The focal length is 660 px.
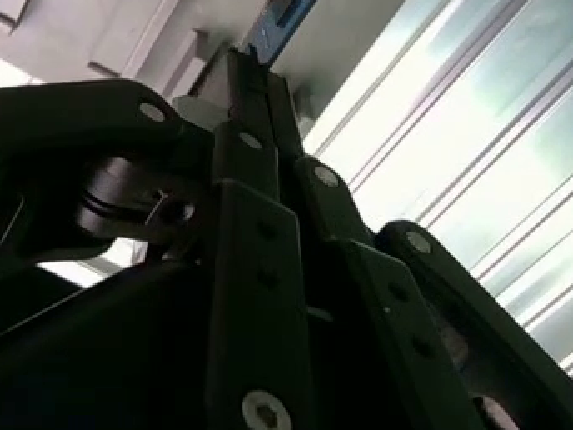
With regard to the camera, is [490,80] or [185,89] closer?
[185,89]

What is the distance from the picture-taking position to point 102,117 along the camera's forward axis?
9.9 centimetres

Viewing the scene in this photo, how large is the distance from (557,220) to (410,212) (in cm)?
6.5

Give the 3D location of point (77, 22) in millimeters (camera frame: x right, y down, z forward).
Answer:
(-78, -72, 233)

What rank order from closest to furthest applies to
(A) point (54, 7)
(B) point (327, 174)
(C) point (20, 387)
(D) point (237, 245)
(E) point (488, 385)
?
(C) point (20, 387)
(D) point (237, 245)
(E) point (488, 385)
(B) point (327, 174)
(A) point (54, 7)

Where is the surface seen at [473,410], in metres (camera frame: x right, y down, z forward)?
(0.022, 0.023, 0.084)

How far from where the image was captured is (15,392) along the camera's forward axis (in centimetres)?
6.2

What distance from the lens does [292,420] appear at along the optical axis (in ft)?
0.23

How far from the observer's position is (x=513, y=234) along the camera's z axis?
1.021ft

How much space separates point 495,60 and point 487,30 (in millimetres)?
13

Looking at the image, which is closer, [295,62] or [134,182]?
[134,182]

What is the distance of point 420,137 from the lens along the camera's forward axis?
280 millimetres

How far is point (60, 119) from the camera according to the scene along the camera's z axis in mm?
94

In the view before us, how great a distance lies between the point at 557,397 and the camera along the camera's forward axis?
103 millimetres

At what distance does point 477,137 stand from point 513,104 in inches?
0.76

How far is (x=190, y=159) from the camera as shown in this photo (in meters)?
0.11

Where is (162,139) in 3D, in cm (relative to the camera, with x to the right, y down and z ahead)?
(-2.0, -1.2, 10.5)

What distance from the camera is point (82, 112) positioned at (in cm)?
9.8

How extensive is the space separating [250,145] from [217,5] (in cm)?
13.3

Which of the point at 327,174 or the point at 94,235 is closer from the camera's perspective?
the point at 94,235

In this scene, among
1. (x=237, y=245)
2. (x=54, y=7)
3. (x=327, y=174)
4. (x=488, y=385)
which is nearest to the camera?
(x=237, y=245)

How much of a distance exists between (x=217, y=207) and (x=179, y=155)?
0.02 meters

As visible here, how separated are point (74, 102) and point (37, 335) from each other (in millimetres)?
44
